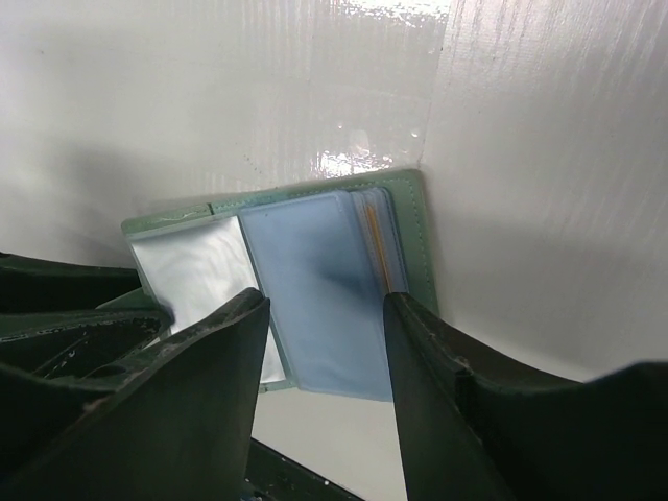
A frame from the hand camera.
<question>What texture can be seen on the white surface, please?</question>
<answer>Fine wood-grain-like lines</answer>
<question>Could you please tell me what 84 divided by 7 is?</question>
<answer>12</answer>
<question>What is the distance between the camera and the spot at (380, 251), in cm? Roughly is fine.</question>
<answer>16 cm.</answer>
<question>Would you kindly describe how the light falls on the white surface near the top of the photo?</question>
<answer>Bright, glossy reflections of light show on the surface there.</answer>
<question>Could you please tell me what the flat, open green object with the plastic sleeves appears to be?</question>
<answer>A wallet or card holder</answer>
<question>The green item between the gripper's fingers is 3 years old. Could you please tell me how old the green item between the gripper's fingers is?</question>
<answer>3 years old</answer>
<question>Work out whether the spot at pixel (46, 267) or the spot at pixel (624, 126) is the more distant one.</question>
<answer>The spot at pixel (46, 267).</answer>
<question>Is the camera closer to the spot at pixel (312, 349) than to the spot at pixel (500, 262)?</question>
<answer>No.</answer>
